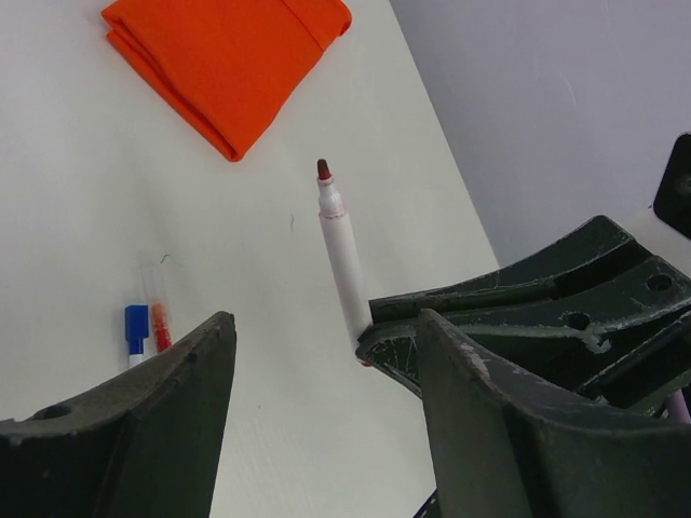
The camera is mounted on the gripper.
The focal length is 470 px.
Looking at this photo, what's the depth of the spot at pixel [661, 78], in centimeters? 60 centimeters
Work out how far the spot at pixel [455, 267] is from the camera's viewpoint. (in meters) 0.63 meters
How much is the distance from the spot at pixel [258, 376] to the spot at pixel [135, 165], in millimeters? 190 millimeters
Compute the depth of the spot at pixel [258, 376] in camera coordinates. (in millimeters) 374 millimeters
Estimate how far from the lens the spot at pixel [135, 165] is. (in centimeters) 35 centimeters
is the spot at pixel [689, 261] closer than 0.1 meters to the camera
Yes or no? no
